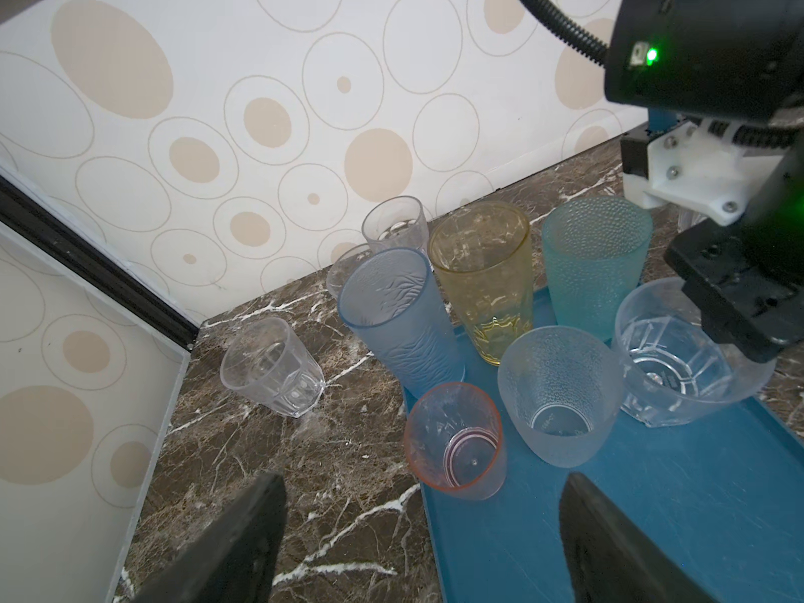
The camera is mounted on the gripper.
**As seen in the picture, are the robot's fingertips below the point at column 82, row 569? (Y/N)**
N.

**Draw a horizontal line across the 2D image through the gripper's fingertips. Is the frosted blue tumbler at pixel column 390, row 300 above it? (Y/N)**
Y.

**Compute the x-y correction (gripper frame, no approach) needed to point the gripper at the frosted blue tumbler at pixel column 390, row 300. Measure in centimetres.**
2.5 centimetres to the left, 5.1 centimetres down.

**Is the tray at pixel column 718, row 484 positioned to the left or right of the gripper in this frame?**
Right.

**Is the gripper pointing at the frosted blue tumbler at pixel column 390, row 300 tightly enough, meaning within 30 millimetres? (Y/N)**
N.

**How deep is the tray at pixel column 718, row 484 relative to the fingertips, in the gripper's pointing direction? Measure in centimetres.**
Approximately 9.6 centimetres.

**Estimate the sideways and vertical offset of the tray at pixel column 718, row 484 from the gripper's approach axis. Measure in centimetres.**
21.3 centimetres to the right, 12.8 centimetres down.

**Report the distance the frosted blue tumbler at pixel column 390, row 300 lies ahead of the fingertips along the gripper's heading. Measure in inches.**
Approximately 8.6 inches.

